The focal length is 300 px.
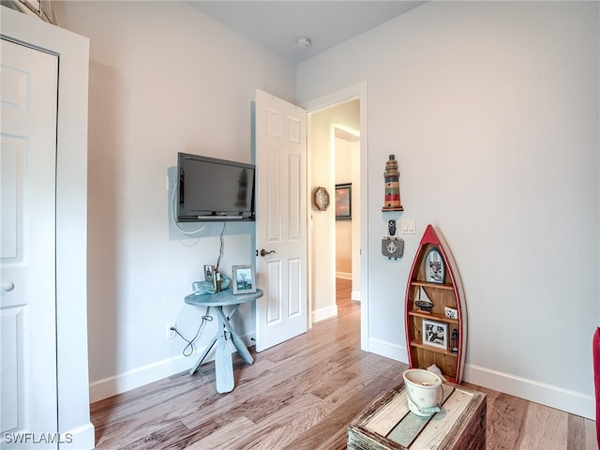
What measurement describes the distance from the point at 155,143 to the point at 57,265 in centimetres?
111

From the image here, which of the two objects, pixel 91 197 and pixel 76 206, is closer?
pixel 76 206

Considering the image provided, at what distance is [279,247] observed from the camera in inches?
115

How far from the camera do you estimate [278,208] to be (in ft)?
9.53

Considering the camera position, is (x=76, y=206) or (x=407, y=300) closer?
(x=76, y=206)

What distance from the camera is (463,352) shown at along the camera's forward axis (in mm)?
2104

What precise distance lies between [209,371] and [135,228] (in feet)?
4.14

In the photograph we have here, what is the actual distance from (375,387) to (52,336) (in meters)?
1.98

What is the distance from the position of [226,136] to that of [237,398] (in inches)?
82.6

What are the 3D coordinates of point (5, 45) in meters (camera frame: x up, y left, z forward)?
(0.81, 1.34, 1.34)

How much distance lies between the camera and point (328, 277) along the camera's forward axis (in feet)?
12.3

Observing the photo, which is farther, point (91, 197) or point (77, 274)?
point (91, 197)

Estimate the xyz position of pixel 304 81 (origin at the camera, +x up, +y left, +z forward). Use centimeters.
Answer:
(160, -5, 329)

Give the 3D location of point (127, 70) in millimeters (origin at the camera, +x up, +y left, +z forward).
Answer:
(1091, 1216, 2094)

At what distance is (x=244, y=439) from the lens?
160cm

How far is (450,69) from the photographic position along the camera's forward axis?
226cm

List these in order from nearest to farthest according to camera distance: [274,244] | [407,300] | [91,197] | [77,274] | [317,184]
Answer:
[77,274] → [91,197] → [407,300] → [274,244] → [317,184]

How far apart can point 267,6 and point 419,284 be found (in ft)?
8.33

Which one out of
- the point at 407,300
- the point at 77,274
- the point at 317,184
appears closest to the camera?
the point at 77,274

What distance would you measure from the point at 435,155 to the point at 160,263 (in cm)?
229

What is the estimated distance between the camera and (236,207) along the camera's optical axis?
2570 millimetres

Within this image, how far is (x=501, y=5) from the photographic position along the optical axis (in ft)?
6.66

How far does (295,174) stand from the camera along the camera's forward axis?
3.08 m
